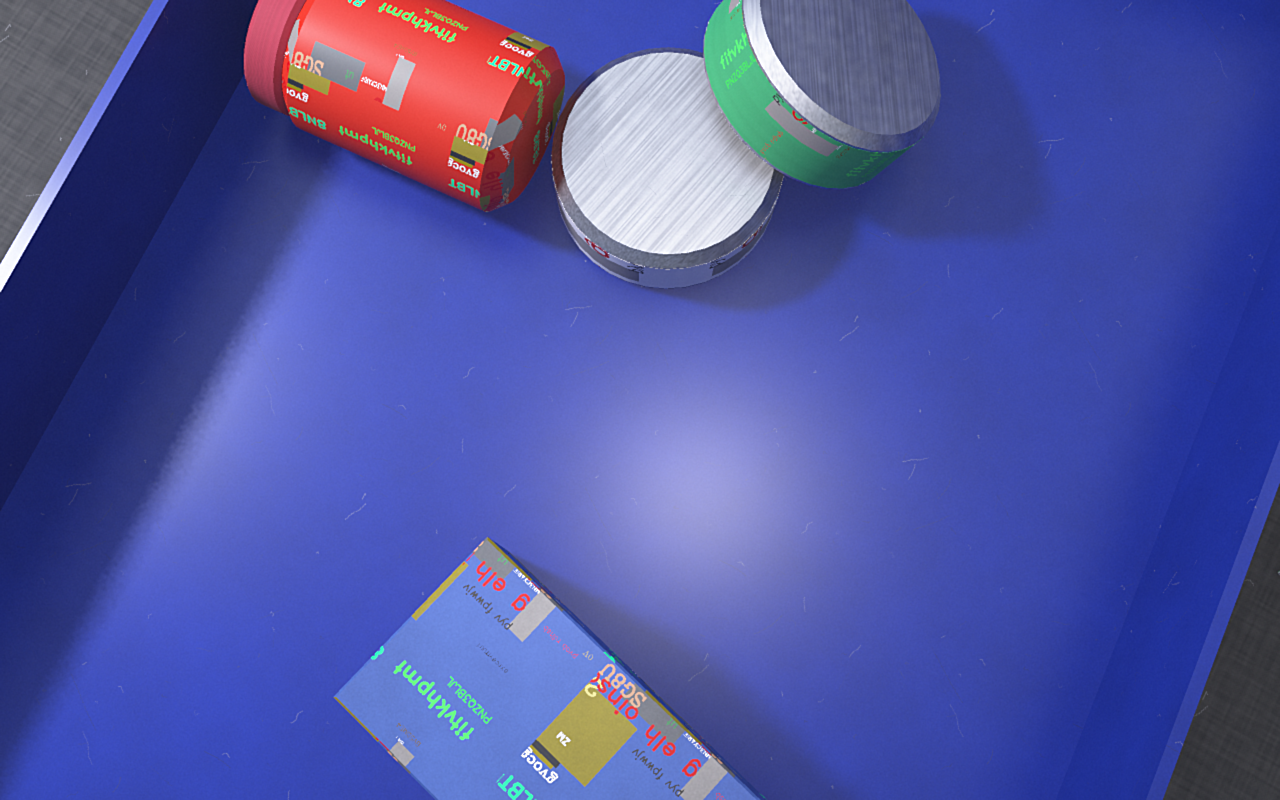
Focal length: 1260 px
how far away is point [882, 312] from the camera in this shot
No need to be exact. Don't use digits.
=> Forty-eight centimetres.
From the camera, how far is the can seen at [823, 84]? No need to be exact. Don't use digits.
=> Forty-three centimetres.
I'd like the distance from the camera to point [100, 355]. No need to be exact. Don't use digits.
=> Forty-eight centimetres.
